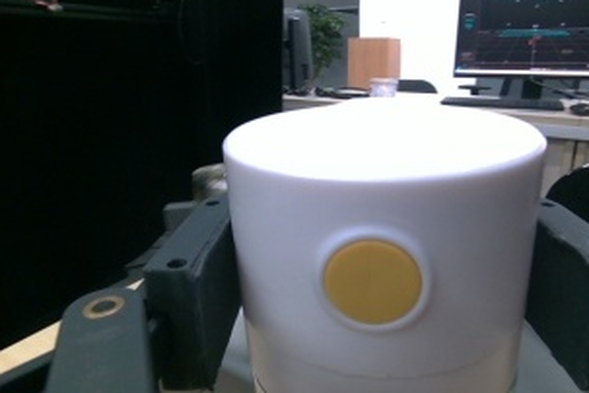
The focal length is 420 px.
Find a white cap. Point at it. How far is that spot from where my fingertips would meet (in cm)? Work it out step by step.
Where the fingertips would meet: pixel (370, 217), depth ≈ 11.2 cm
White cap: pixel (383, 251), depth ≈ 6.4 cm
Forward = object depth − fingertip depth = 6.4 − 11.2 = -4.8 cm
Right of the fingertips ≈ -0.2 cm
Down from the fingertips ≈ 0.2 cm
Distance = √(forward² + right² + down²) = √((-4.8)² + (-0.2)² + 0.2²) = 4.8 cm
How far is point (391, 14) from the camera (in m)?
3.919
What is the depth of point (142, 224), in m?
1.522
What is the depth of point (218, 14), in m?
1.484
